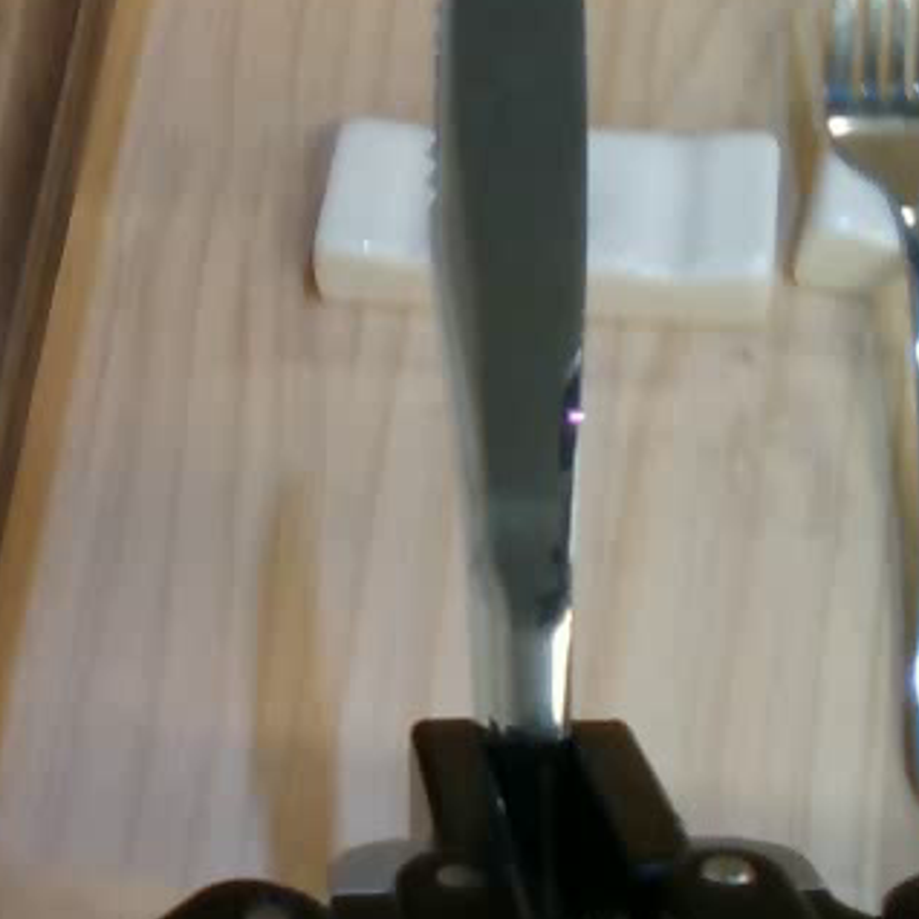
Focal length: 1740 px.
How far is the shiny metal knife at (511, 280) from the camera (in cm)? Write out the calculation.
Real span: about 1.3 cm
Opposite edges: (440, 280), (582, 280)
Apparent span = 582 - 440 = 142 px
Depth = focal length * real span / apparent span = 1740 * 1.3 / 142 = 15.9 cm
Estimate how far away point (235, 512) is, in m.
0.419
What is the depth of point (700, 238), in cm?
41.1
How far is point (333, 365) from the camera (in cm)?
43.0
